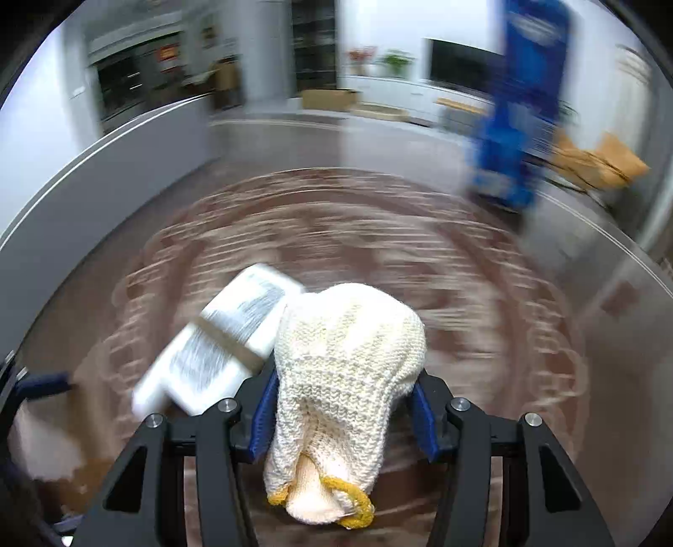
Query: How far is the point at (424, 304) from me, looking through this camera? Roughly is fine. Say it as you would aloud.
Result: fifteen centimetres
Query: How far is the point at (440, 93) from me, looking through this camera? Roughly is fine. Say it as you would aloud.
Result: one hundred seventy-eight centimetres
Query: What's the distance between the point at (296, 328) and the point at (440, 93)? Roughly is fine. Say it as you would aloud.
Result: two hundred sixty-five centimetres
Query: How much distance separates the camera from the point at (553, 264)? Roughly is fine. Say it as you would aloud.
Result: eighteen centimetres
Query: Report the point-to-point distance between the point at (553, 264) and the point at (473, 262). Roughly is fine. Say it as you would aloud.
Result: nine centimetres
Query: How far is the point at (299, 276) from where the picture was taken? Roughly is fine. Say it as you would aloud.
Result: seventeen centimetres
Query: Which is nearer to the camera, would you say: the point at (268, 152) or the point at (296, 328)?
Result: the point at (296, 328)
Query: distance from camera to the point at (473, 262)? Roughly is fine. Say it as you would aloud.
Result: eighteen centimetres
